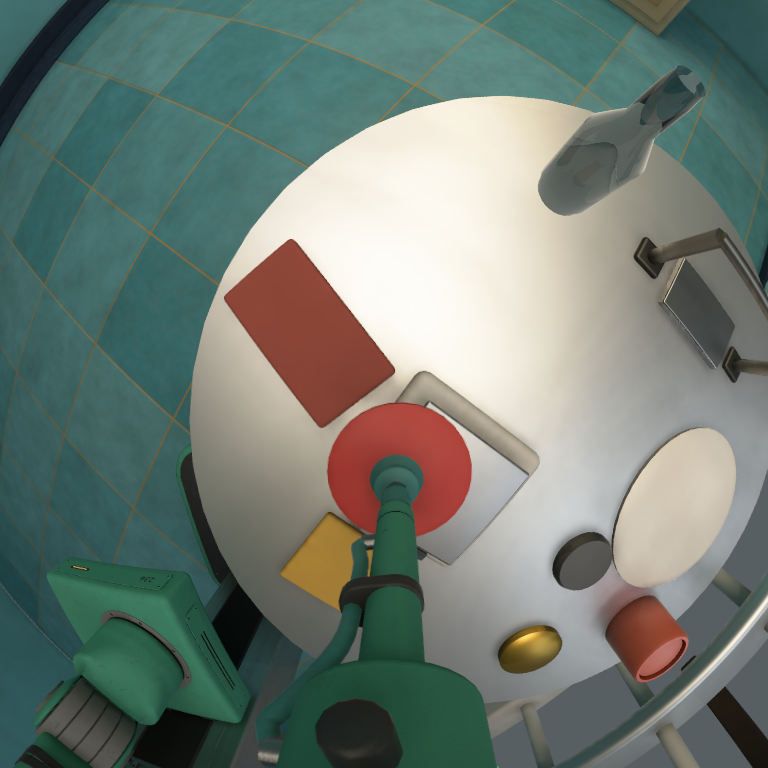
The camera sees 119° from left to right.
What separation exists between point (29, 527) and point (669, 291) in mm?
2793

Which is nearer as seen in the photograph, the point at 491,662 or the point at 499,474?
the point at 499,474

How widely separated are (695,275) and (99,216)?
1.862 m

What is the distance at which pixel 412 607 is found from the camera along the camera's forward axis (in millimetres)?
95

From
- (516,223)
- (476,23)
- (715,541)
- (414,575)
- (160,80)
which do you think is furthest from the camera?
(160,80)

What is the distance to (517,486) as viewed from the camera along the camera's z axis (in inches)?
13.41

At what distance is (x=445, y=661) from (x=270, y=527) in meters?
0.331

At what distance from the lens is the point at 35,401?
1221mm

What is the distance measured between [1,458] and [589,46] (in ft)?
12.109

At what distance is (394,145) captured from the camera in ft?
1.171

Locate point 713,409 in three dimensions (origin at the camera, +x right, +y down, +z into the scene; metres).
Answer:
(0.471, 0.036, 0.377)

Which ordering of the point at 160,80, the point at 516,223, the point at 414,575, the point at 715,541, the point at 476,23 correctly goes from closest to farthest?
the point at 414,575 → the point at 516,223 → the point at 715,541 → the point at 476,23 → the point at 160,80

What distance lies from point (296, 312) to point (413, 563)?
0.966 ft

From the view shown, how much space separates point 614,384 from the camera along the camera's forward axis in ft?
1.245

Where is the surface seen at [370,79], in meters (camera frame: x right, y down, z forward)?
(-0.049, -1.109, 1.021)

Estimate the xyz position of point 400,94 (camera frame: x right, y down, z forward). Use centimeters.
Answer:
(5.9, -102.9, 102.6)

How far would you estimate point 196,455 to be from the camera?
40.8 cm

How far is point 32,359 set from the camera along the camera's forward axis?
3.926 feet

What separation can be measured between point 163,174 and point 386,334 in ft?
4.400

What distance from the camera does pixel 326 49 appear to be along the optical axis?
3.293ft

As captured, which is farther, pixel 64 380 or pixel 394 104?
pixel 64 380

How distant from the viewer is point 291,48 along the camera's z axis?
3.296ft
